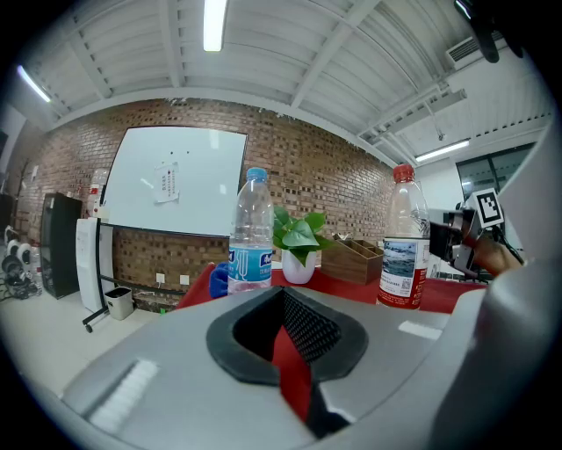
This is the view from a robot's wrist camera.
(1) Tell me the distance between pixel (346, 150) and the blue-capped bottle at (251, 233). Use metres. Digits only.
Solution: 2.38
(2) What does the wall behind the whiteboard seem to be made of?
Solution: Brick
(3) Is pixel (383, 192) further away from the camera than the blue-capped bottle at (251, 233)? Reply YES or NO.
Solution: YES
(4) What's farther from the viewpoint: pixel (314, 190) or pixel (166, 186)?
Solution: pixel (314, 190)
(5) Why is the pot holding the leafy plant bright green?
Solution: The pot isn't bright green; it is white.
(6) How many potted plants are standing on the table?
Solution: One
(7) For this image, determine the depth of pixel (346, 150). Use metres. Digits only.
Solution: 1.89
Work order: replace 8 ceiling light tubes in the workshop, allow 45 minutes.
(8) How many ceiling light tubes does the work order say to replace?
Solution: 8 light tubes
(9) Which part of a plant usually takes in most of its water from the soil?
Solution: The roots take in most of a plant's water from the soil.
